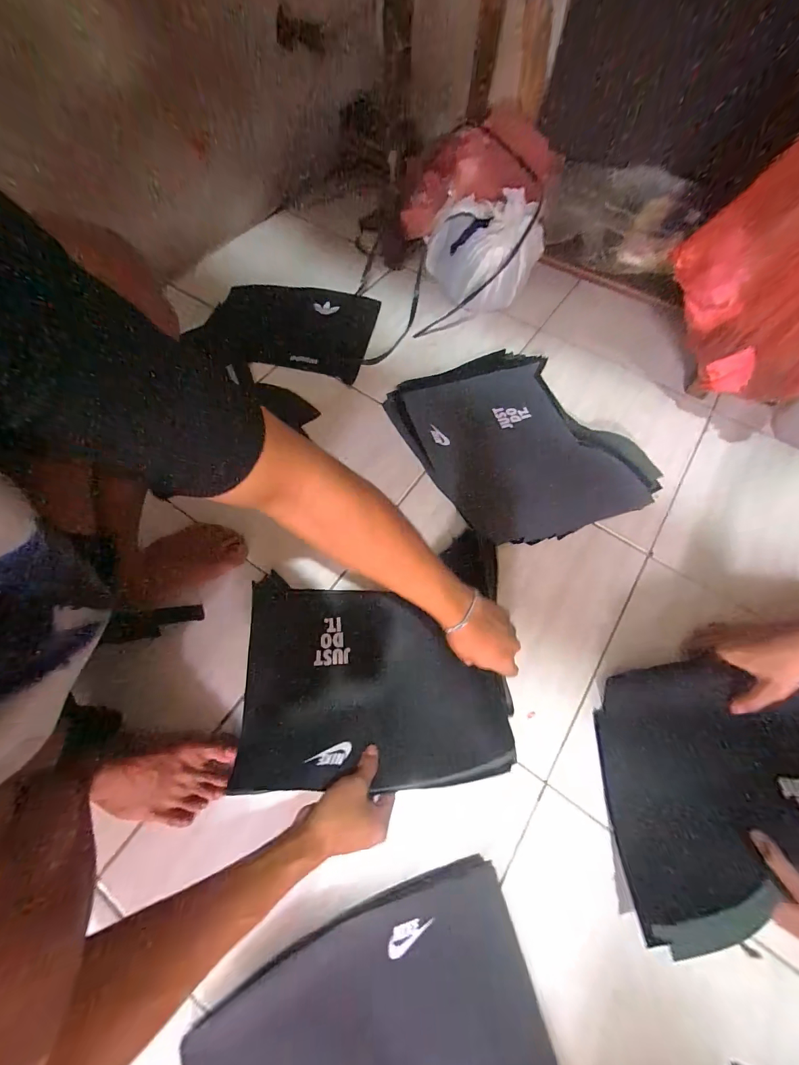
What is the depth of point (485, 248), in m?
0.75
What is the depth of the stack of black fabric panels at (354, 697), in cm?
52.3
